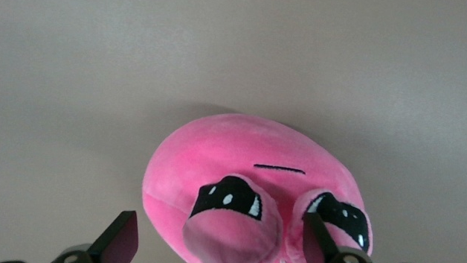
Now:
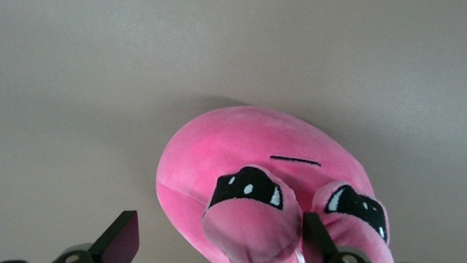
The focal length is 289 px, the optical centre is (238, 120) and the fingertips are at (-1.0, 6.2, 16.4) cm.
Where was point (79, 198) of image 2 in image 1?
[69, 206]
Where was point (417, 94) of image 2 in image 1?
[405, 99]
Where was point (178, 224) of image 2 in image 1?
[164, 234]
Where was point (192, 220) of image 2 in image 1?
[177, 229]
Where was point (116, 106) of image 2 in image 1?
[104, 115]
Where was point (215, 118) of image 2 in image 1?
[200, 127]
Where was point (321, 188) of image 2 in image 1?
[301, 196]
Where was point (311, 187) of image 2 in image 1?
[294, 195]
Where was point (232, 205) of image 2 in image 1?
[210, 216]
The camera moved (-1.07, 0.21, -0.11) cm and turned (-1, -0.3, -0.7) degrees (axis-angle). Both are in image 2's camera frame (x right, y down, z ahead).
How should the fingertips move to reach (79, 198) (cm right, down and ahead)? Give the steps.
Same point in image 1: (69, 206)
Lens distortion: small
Without the rotation = (69, 206) rotated by (1, 0.3, 0.7) degrees = (71, 198)
Disparity in x = 71 - 79 = -8 px, too small to triangulate
Estimated depth ~ 32.5 cm
Right of the camera ~ -18.0 cm
Down from the camera ~ 8.9 cm
From the fingertips = (right, down, depth) - fingertips = (-18.0, 8.9, 32.5) - (-1.0, 6.2, 16.4) = (-17.0, 2.7, 16.1) cm
Between the fingers? no
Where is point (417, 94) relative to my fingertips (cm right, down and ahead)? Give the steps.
Same point in image 1: (405, 99)
Lens distortion: small
Without the rotation = (405, 99) rotated by (1, 0.3, 0.7) degrees = (408, 96)
Disparity in x = 408 - 417 = -9 px, too small to triangulate
Estimated depth ~ 30.6 cm
Right of the camera ~ 19.2 cm
Down from the camera ~ -2.8 cm
From the fingertips = (right, down, depth) - fingertips = (19.2, -2.8, 30.6) - (-1.0, 6.2, 16.4) = (20.2, -9.0, 14.2) cm
Between the fingers? no
